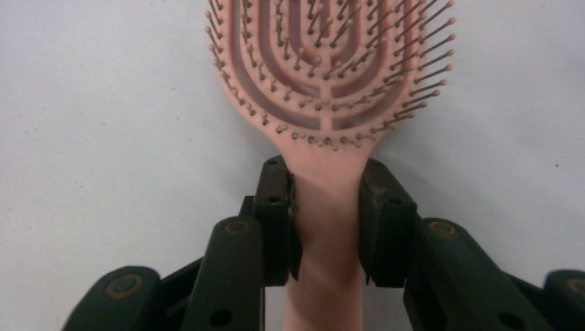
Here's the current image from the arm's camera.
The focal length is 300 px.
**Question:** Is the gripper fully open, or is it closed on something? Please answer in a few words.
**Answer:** Closed on the brush handle.

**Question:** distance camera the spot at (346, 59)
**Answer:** 7.9 cm.

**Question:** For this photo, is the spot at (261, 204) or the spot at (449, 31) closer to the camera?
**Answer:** The spot at (261, 204).

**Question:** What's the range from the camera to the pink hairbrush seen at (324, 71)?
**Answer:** 7.9 cm.

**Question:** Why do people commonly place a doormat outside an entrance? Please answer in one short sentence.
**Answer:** It allows people to wipe dirt and moisture from their shoes before entering.

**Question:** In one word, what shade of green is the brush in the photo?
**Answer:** Pink.

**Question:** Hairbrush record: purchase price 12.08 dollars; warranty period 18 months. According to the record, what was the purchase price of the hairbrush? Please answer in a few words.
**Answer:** 12.08 dollars.

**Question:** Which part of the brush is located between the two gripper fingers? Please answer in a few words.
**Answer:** The handle.

